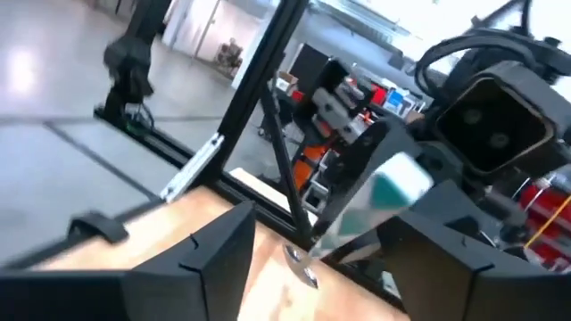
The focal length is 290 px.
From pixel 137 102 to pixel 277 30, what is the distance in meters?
0.335

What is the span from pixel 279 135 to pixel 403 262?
0.446 m

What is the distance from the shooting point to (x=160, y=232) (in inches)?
15.52

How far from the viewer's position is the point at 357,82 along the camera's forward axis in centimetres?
19.3

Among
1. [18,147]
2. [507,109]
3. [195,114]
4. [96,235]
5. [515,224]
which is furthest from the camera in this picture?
[195,114]

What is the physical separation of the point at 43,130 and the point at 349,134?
2402 mm

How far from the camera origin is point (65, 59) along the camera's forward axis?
323.0 centimetres

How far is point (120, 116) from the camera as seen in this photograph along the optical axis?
0.586m

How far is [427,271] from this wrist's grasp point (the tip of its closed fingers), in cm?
4.5

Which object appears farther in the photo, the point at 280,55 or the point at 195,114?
the point at 195,114

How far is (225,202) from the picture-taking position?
556 millimetres

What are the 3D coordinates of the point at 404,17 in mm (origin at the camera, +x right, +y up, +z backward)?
(1567, 1925, -3812)

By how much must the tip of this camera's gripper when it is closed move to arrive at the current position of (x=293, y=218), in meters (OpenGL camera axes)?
(0.001, -0.089, -0.445)

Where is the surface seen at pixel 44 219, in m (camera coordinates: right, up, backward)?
(-1.123, -0.268, -1.320)

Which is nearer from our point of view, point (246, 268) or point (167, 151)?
point (246, 268)

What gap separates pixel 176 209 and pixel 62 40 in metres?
4.502

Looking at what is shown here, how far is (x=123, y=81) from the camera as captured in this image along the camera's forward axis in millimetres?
560

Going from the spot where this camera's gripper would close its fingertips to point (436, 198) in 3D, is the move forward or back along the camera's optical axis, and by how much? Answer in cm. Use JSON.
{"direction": "forward", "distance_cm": 4.0}

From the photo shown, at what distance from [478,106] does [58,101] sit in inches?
117.92

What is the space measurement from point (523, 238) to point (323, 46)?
146.64 inches

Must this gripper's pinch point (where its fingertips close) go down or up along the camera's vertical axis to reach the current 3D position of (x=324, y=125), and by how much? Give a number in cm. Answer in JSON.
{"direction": "up", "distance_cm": 4.5}

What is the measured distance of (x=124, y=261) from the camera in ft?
1.057

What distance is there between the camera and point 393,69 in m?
4.473

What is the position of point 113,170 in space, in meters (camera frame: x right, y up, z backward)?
(-1.163, -0.060, -1.923)

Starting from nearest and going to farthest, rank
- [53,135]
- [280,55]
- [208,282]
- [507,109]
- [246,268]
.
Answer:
[208,282] → [246,268] → [507,109] → [280,55] → [53,135]

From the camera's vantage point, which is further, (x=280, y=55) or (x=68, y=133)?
(x=68, y=133)

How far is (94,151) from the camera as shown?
200.1 cm
